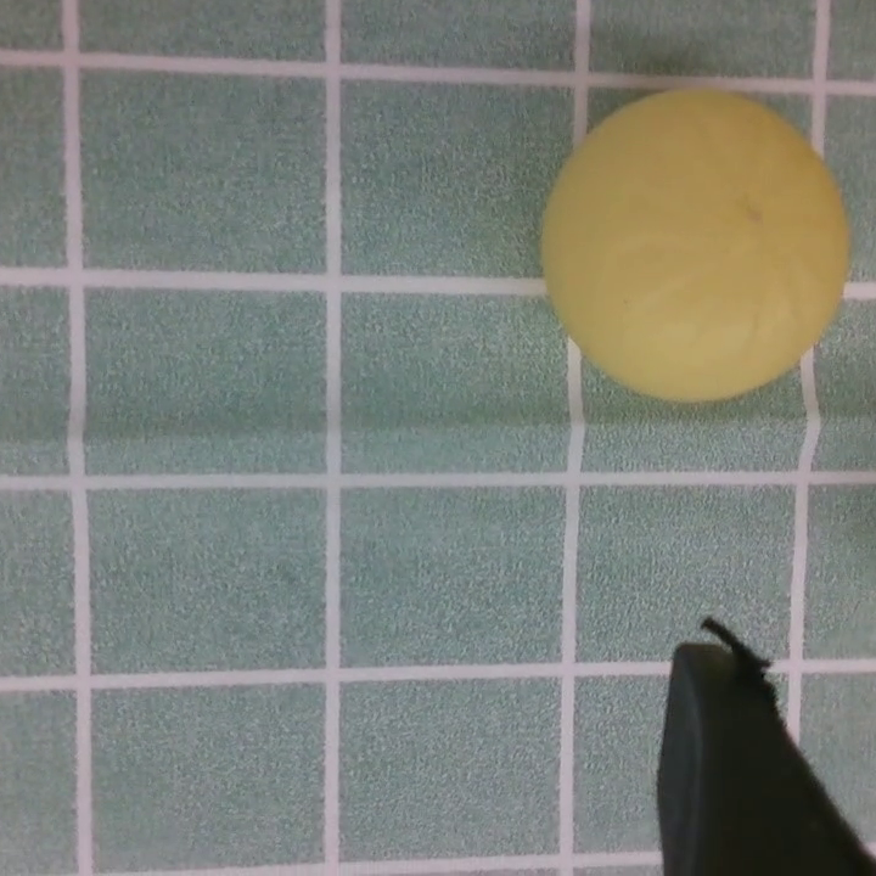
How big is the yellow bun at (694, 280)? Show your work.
True size ~ 5.4 cm
Opposite edges: (694, 90), (694, 400)
Apparent size = 400 - 90 = 310 px
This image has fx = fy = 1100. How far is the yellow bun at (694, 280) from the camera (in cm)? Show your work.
Distance = focal length * true size / apparent size = 1100 * 5.4 / 310 = 19.2 cm
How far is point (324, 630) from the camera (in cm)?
22.4
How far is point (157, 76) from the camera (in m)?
0.211
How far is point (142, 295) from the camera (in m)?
0.214
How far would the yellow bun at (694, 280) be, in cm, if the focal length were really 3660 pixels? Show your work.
Distance = focal length * true size / apparent size = 3660 * 5.4 / 310 = 63.8 cm
